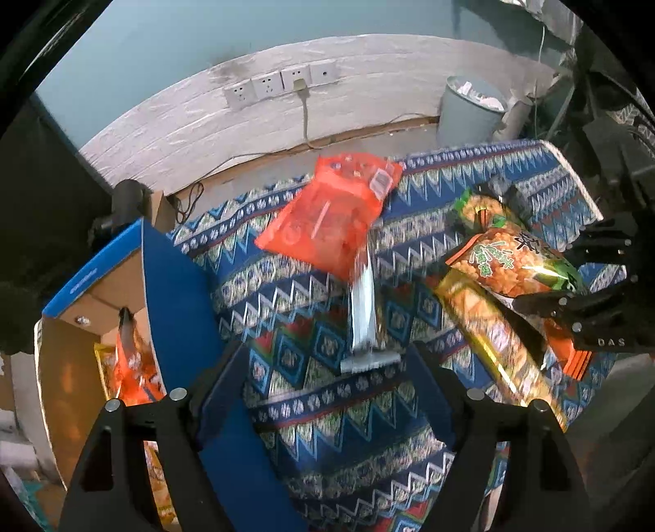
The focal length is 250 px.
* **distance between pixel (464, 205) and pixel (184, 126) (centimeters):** 76
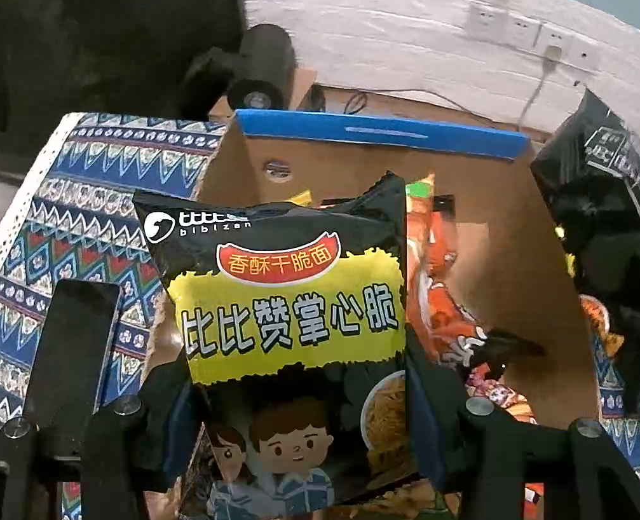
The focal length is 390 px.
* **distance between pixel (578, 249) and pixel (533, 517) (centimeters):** 17
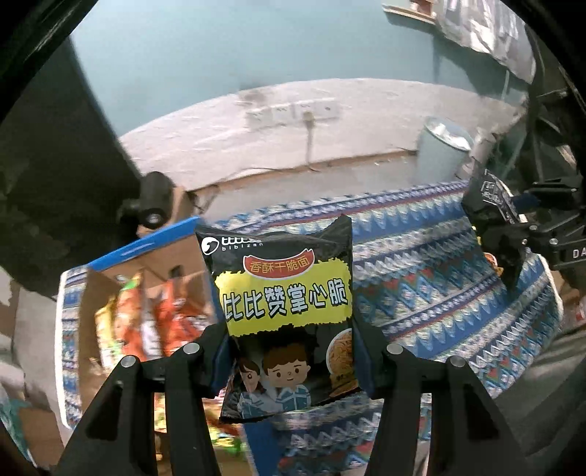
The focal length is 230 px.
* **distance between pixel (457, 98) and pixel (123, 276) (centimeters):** 134
